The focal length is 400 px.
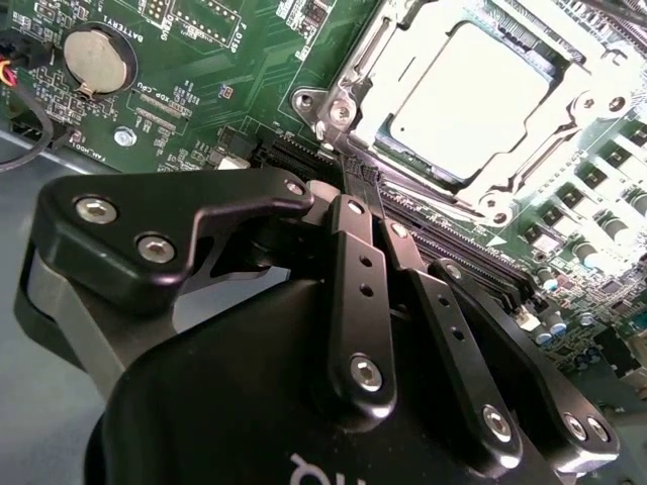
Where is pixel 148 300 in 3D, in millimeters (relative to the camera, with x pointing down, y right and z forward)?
(11, -31, 71)

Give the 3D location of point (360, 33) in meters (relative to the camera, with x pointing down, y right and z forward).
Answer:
(-0.066, 0.013, 0.127)

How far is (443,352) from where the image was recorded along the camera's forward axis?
0.273 ft

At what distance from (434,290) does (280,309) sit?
4.3 centimetres

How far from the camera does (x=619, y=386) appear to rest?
20.4cm

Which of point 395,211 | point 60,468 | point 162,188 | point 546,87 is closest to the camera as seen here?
point 162,188

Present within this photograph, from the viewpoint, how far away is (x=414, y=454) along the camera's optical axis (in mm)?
67

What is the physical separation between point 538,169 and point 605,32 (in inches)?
1.84

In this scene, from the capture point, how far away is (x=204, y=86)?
0.456 feet

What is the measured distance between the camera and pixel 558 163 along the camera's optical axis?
0.498ft

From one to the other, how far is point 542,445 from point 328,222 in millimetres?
75

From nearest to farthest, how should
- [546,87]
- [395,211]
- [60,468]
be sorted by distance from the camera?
[546,87] → [395,211] → [60,468]

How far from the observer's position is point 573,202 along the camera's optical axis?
0.519ft

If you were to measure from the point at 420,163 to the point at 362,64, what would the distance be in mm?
43

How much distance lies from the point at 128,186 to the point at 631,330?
0.24 meters

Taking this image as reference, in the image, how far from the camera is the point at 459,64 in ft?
0.41

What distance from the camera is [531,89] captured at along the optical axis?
130 millimetres

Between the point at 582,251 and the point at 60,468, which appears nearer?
the point at 582,251

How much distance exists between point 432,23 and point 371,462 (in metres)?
0.12

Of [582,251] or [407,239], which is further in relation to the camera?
[582,251]

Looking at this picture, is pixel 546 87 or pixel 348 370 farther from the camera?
pixel 546 87

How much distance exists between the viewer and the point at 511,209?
0.17 meters

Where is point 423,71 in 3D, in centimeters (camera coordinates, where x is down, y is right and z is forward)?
(-5.4, 3.2, 12.7)
